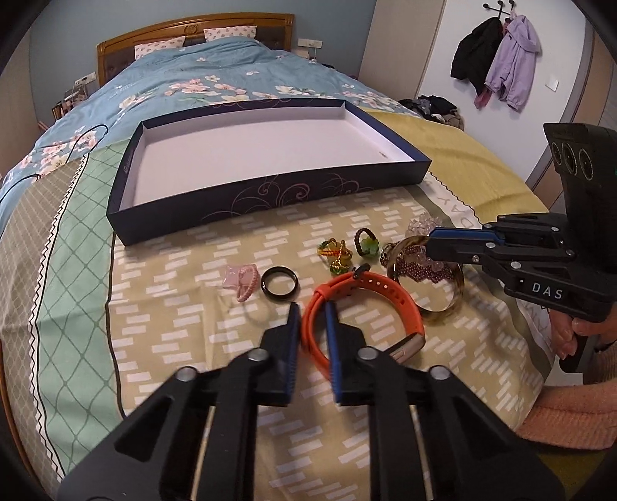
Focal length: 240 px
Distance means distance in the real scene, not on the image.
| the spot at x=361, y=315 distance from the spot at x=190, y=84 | 81 cm |
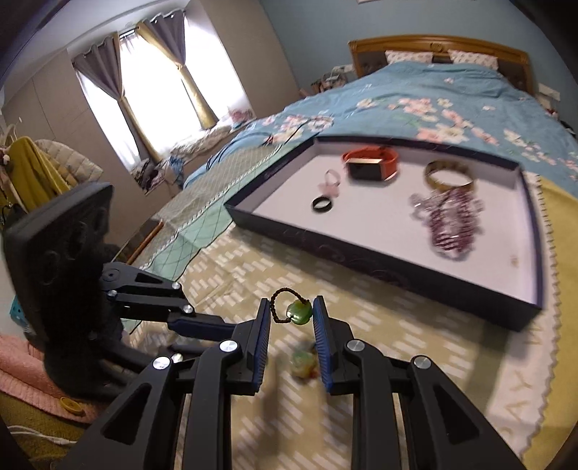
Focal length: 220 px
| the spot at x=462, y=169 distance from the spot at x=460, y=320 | 18 cm |
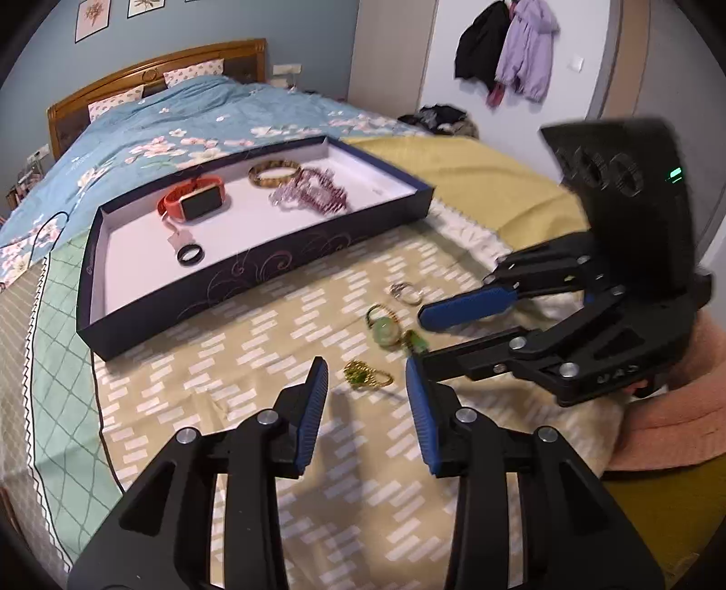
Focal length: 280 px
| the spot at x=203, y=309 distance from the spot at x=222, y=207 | 13 cm |
